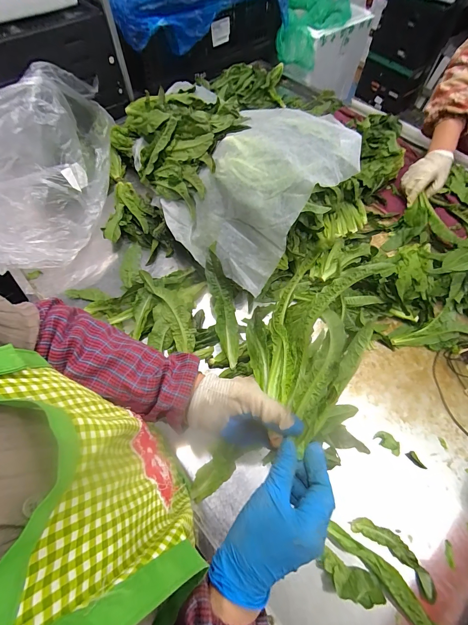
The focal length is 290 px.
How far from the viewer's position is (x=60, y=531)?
176 millimetres

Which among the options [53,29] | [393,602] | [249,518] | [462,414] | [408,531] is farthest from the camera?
[53,29]

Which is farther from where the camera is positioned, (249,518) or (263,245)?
(263,245)

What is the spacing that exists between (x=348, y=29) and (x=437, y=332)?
1.239 m

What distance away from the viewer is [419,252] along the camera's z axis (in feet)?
2.196

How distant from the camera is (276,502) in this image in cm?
26.6

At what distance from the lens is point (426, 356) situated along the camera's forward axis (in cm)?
58.4

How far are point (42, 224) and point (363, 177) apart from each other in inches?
27.77

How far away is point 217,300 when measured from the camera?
576 millimetres

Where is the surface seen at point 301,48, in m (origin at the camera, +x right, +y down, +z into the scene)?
(0.252, -0.984, 1.079)

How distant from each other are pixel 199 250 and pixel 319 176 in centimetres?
25.9

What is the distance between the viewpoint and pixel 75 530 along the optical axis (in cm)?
18.3

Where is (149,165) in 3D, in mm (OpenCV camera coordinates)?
(-183, -318, 626)

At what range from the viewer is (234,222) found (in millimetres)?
568

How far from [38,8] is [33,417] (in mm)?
1156

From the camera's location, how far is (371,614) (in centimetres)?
40.3

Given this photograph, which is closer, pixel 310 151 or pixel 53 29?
pixel 310 151

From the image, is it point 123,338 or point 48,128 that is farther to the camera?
point 48,128

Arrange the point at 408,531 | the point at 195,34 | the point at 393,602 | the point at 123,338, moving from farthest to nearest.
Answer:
the point at 195,34, the point at 408,531, the point at 393,602, the point at 123,338

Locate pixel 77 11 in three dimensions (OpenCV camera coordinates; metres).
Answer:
(-0.381, -0.732, 0.703)

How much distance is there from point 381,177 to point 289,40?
2.419 ft

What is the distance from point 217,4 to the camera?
0.861m

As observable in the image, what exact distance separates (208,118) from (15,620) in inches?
29.00
